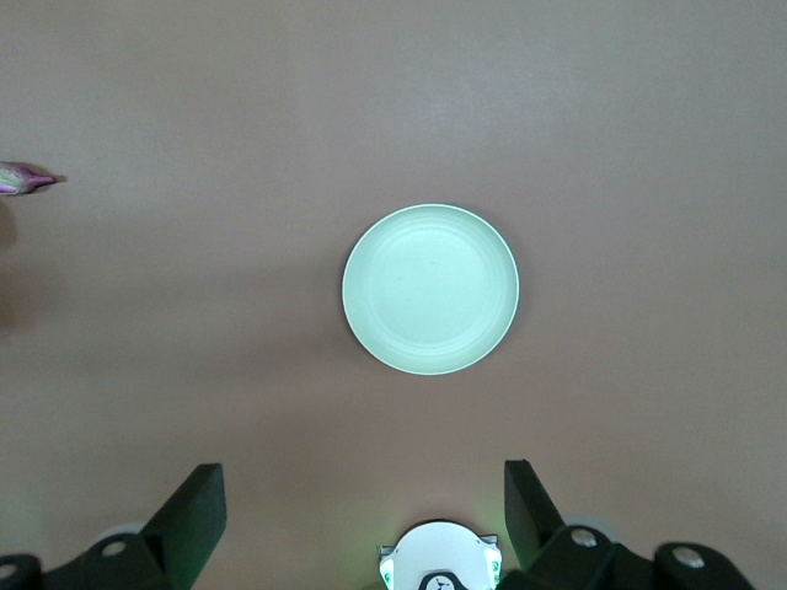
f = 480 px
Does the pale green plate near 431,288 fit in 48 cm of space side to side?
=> Yes.
